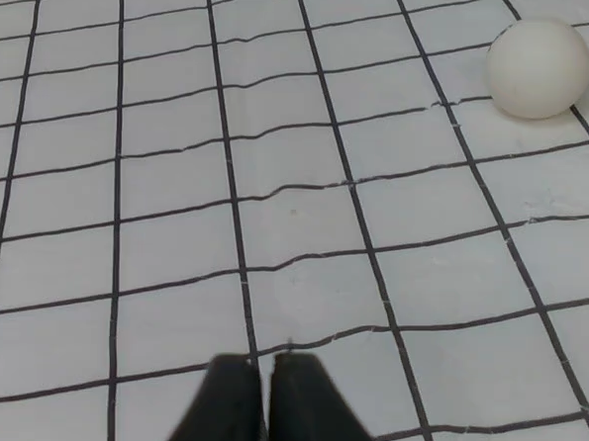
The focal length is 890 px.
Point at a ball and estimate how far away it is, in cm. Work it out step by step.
Position in the image: (538, 55)
Endpoints: (538, 19), (538, 119)
Apparent span = 119 - 19 = 100 px
Actual span ~ 3.9 cm
Distance = focal length * actual span / apparent span = 890 * 3.9 / 100 = 34.7 cm
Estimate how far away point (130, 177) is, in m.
0.371
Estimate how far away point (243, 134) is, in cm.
38.2
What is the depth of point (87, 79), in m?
0.430
